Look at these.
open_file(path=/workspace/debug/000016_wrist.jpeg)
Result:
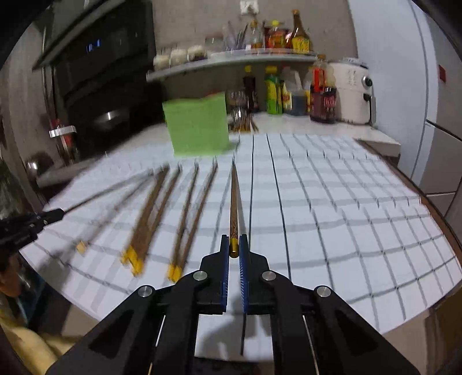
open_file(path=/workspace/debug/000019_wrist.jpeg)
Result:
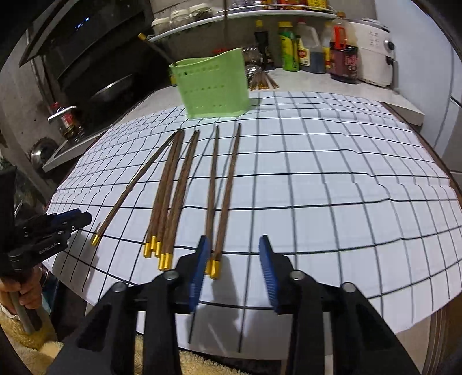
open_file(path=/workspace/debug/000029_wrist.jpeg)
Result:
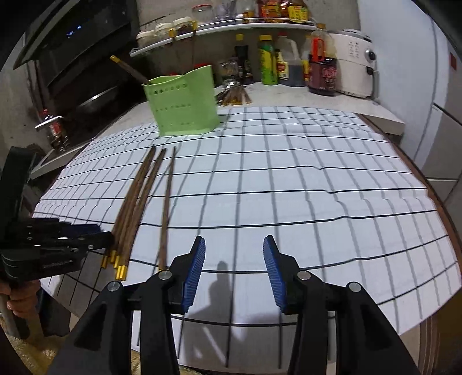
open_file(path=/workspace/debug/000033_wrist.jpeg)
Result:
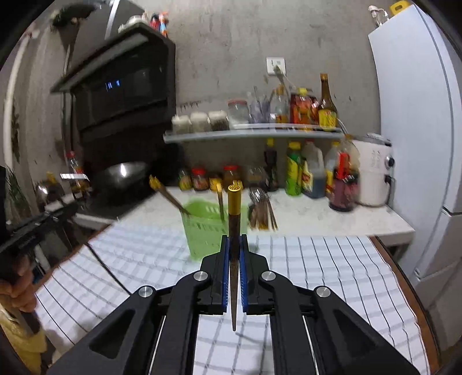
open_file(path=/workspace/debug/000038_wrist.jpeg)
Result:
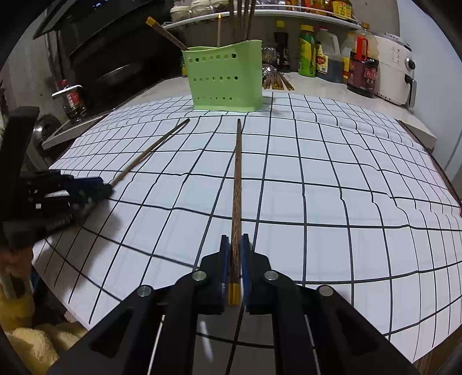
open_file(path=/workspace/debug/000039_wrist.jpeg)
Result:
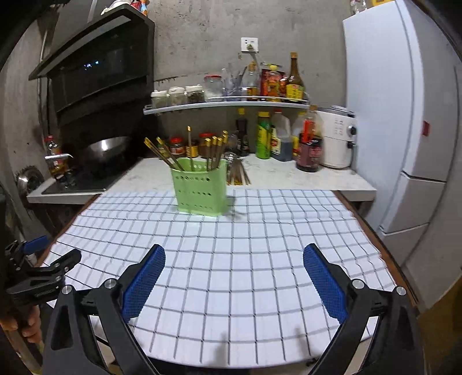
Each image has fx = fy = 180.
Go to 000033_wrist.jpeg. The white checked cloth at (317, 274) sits 33 centimeters from the camera.
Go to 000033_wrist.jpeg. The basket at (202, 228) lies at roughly 36 centimeters from the camera.
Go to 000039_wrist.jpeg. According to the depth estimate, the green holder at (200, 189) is 44 centimeters from the camera.
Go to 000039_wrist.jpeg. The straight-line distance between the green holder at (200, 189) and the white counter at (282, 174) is 41 centimeters.
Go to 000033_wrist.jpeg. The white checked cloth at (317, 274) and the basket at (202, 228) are 27 centimeters apart.
